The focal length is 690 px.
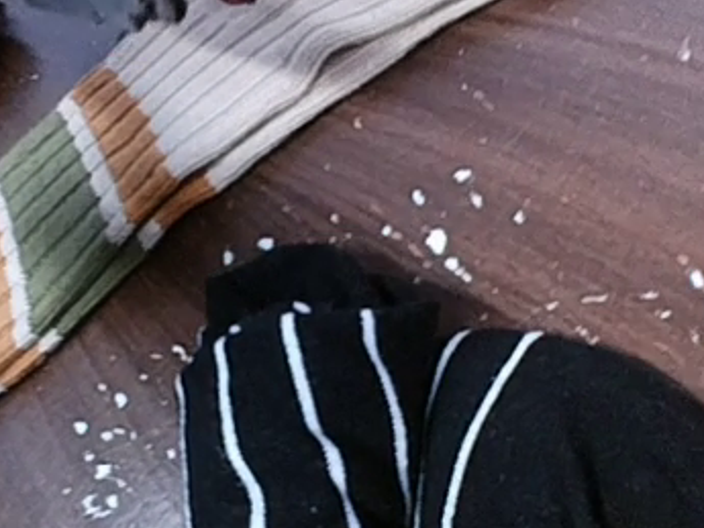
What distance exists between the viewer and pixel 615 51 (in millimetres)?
137

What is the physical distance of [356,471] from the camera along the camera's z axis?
9.0 centimetres

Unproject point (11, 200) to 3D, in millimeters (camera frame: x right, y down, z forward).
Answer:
(-106, -22, 198)

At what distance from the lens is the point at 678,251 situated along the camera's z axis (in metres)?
0.11

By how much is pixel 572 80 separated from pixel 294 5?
77 millimetres

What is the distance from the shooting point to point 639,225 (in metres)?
0.12

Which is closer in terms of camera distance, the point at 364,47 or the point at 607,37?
the point at 607,37

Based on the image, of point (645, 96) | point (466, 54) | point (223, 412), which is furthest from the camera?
point (466, 54)

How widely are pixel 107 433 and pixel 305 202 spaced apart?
0.223 ft

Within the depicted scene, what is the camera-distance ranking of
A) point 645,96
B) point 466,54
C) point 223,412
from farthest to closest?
point 466,54
point 645,96
point 223,412

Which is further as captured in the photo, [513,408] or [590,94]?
[590,94]

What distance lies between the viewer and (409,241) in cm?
13.6

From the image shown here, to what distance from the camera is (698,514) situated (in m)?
0.08

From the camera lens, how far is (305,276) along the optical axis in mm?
124

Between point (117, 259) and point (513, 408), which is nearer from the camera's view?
point (513, 408)

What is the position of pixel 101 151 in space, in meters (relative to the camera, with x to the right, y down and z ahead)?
(-0.071, -0.033, 0.187)

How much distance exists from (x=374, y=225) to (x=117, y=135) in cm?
8.8

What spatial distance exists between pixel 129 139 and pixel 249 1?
0.05m

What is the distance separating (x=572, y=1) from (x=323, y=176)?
72mm

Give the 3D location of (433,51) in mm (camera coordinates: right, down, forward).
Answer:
(20, -51, 160)

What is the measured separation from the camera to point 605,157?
125mm

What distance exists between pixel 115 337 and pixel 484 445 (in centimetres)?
10.0

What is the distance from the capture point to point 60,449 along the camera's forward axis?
0.489 feet
